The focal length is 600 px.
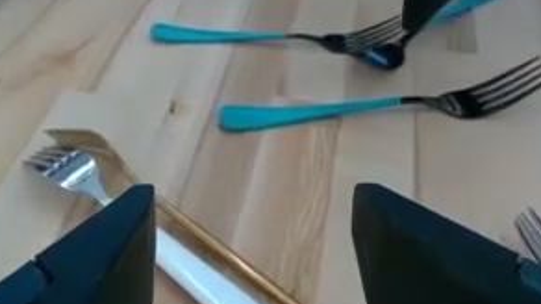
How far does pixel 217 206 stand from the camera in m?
0.318

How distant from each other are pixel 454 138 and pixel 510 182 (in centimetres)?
4.0

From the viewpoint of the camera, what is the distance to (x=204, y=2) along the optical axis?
45.1 cm

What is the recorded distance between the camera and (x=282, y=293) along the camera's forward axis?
0.925ft

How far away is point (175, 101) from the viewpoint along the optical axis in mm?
373

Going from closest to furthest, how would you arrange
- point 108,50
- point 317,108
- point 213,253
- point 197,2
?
point 213,253 → point 317,108 → point 108,50 → point 197,2

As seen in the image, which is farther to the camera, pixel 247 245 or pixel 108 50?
pixel 108 50

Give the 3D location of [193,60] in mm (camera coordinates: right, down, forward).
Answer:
(-53, -62, 401)

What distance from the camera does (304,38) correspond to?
426 millimetres

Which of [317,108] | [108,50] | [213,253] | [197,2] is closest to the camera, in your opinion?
[213,253]

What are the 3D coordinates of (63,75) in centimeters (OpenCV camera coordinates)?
(-13.7, -5.1, 38.1)

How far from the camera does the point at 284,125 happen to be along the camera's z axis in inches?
14.36

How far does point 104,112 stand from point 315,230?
0.147m

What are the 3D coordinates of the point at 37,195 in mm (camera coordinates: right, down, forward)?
(-125, 23, 311)

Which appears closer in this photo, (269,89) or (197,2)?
(269,89)

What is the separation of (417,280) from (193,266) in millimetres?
206

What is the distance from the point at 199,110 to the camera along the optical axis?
368mm

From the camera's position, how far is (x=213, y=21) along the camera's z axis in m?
0.434

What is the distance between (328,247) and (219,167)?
0.246 ft

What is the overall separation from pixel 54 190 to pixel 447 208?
20.9 centimetres

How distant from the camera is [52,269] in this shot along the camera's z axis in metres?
0.070

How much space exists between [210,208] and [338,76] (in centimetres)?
13.9

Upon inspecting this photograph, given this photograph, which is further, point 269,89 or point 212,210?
point 269,89
